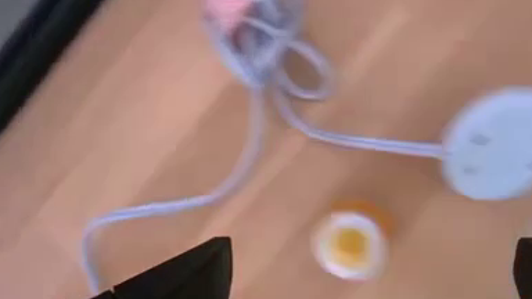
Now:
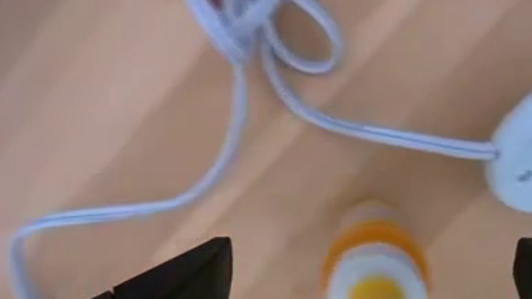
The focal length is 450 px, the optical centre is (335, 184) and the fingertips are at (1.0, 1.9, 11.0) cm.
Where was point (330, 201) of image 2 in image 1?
[328, 196]
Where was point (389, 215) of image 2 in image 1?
[374, 205]
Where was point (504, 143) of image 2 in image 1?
[451, 144]
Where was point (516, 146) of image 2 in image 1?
[460, 146]
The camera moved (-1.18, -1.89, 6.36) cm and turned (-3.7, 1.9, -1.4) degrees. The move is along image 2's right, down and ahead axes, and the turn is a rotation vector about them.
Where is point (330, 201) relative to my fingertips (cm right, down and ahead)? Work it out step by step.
In image 1: (328, 196)
Lens distortion: small
With the camera's turn undone = (328, 196) rotated by (3.7, -1.9, 1.4) degrees = (313, 167)
Parallax in y = 167 − 201 = -34 px
Pixels from centre = 167 − 184 = -17 px
Depth = (focal length × move down − pixels from centre × move ahead) / parallax = (450 × (-1.89) − (-17) × 6.36) / (-34) = (-850.5 − (-108.12)) / (-34) = -742.38 / (-34) = 21.8 cm
Right of the camera = (x − centre x) × depth / focal length = (330 − 335) × 21.8 / 450 = -0.2 cm
Down from the camera = (y − centre y) × depth / focal length = (201 − 184) × 21.8 / 450 = 0.8 cm
From the fingertips = (right, down, depth) − fingertips = (-0.2, 0.8, 21.8) − (1.0, 1.9, 11.0) = (-1.2, -1.1, 10.8) cm
Between the fingers? no
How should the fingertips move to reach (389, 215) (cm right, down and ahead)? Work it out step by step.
In image 1: (374, 205)
Lens distortion: small
With the camera's turn undone = (374, 205) rotated by (3.7, -1.9, 1.4) degrees = (359, 177)
Parallax in y = 177 − 215 = -38 px
Pixels from centre = 177 − 184 = -7 px
Depth = (focal length × move down − pixels from centre × move ahead) / parallax = (450 × (-1.89) − (-7) × 6.36) / (-38) = (-850.5 − (-44.52)) / (-38) = -805.98 / (-38) = 21.2 cm
Right of the camera = (x − centre x) × depth / focal length = (389 − 335) × 21.2 / 450 = 2.5 cm
Down from the camera = (y − centre y) × depth / focal length = (215 − 184) × 21.2 / 450 = 1.5 cm
From the fingertips = (right, down, depth) − fingertips = (2.5, 1.5, 21.2) − (1.0, 1.9, 11.0) = (1.5, -0.4, 10.2) cm
Between the fingers? no
